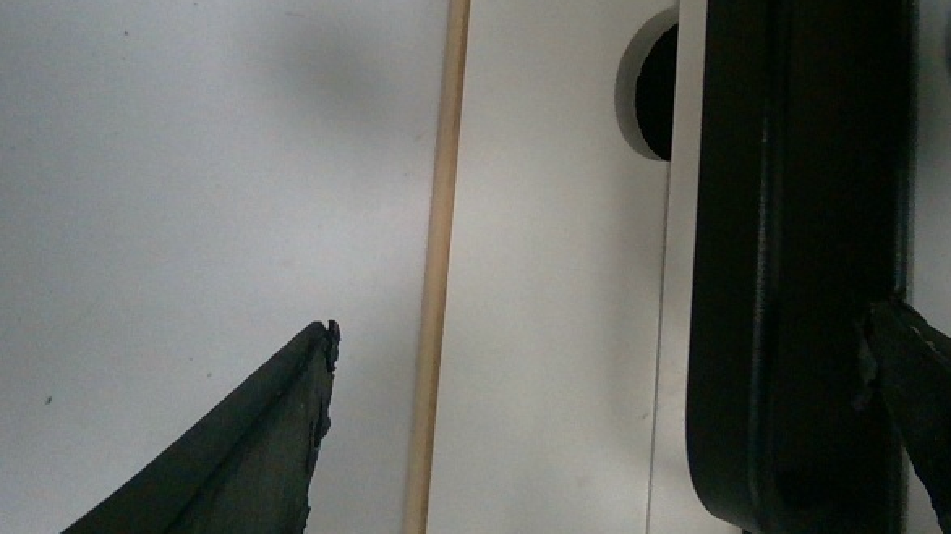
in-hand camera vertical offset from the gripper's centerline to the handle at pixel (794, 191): up: 0.6 inches
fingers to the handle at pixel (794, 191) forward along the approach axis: 0.5 inches
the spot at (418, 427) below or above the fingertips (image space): below
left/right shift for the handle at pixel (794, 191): right: 1.4 inches
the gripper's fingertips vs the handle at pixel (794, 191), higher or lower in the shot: lower
